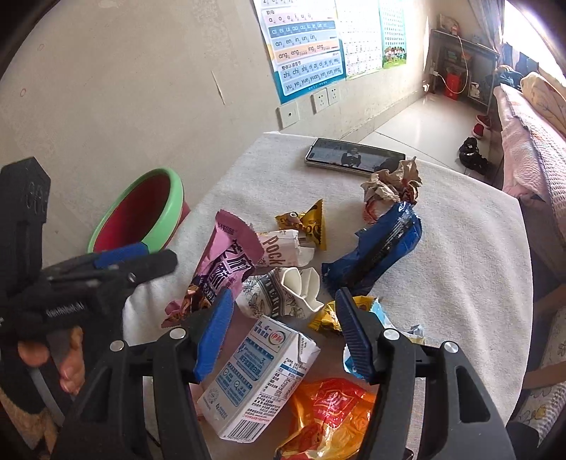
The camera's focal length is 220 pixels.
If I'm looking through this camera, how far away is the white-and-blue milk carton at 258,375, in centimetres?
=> 13.9 cm.
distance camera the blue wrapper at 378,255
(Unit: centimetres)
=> 18.5 cm.
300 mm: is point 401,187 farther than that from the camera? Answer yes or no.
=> No.
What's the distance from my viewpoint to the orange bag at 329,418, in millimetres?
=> 124 mm.
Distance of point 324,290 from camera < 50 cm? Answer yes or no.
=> Yes.
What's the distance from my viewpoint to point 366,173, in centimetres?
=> 29.5 cm.
